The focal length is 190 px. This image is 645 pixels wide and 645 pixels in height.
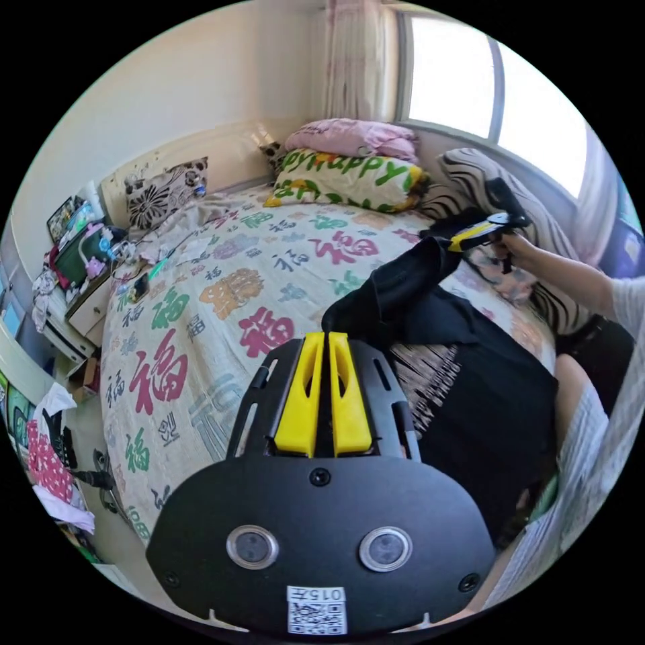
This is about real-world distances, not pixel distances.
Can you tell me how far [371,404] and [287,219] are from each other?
0.87m

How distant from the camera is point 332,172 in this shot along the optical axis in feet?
2.71

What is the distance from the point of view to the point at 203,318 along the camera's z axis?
1.405 ft

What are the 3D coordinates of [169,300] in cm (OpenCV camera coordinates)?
(-50.4, -9.1, 48.3)

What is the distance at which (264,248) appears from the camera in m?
0.61

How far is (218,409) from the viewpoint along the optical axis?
300 millimetres

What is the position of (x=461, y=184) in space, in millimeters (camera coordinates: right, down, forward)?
(651, -687, 591)

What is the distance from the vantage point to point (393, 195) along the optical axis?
0.72m

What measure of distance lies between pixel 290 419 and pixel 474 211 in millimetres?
989

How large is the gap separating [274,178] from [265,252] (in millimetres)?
1239

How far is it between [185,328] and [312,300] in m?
0.34

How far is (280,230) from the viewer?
2.248ft

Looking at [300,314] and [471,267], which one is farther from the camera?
[471,267]

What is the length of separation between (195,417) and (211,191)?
5.163ft

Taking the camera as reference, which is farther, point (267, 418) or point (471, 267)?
point (471, 267)

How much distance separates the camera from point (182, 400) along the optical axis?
30.9 cm

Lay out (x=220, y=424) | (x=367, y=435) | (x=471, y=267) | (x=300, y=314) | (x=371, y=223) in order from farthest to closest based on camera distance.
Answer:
1. (x=371, y=223)
2. (x=471, y=267)
3. (x=300, y=314)
4. (x=220, y=424)
5. (x=367, y=435)

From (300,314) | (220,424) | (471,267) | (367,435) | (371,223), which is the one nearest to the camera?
(367,435)

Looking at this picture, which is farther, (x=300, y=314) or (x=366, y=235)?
(x=366, y=235)

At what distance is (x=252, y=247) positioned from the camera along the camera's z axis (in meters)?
0.62

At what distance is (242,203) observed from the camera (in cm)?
94.1

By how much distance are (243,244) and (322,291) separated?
415mm

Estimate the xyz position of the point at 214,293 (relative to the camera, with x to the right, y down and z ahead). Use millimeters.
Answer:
(-319, -101, 484)
